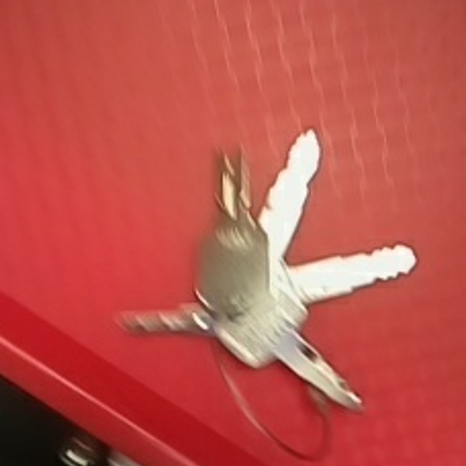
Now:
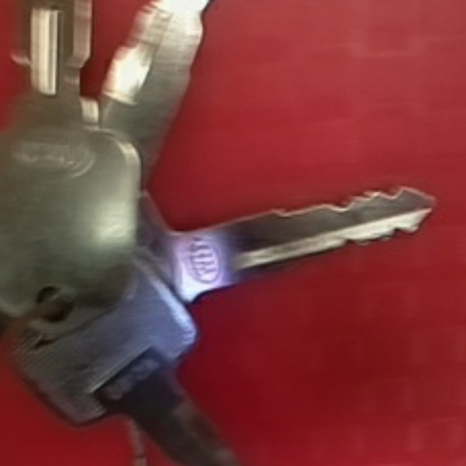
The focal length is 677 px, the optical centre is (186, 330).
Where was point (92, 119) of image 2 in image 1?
[253, 226]
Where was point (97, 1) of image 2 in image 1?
[252, 180]
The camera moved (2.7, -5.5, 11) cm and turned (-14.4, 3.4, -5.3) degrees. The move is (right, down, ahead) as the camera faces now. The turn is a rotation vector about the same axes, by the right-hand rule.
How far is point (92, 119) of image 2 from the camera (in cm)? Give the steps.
Match in image 1: (253, 226)
Lens distortion: small
With the camera's turn undone = (253, 226) rotated by (14.4, -3.4, 5.3) degrees = (234, 47)
Shift in x = 234 - 92 = 142 px
Pixels from centre = 234 - 186 = 48 px
Depth = (focal length * move right - pixels from centre * move ahead) / shift = (677 * 2.7 - 48 * 11) / 142 = (1827.9 - 528) / 142 = 1299.9 / 142 = 9.2 cm
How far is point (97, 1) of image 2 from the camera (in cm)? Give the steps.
Match in image 1: (252, 180)
Lens distortion: too large to triangulate
Depth ~ 8.9 cm
